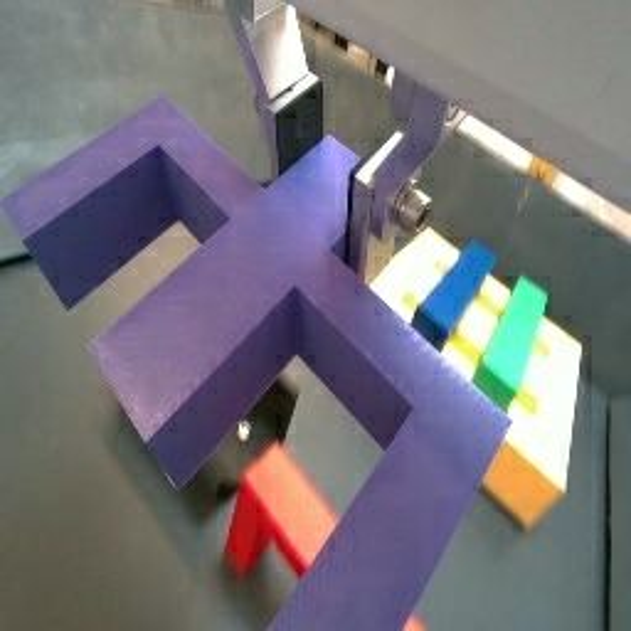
**Question:** Distance to the surface at <494, 188> exceeds distance to the surface at <141, 508> by how much (centimeters)?
**Answer:** approx. 31.5 cm

**Question:** Is the surface at <336, 348> less than 5.1 cm away from where the picture was taken? Yes or no?
**Answer:** no

**Question:** Between the surface at <57, 533> and the surface at <504, 605>, which is further from where the shot was taken?
**Answer:** the surface at <504, 605>

**Question:** i need the depth for the surface at <316, 72>
Use centimeters.
**Answer:** approx. 69.9 cm

**Question:** What's the 3D distance the surface at <336, 348> to the surface at <504, 605> (centimeters)?
**Answer:** approx. 29.4 cm

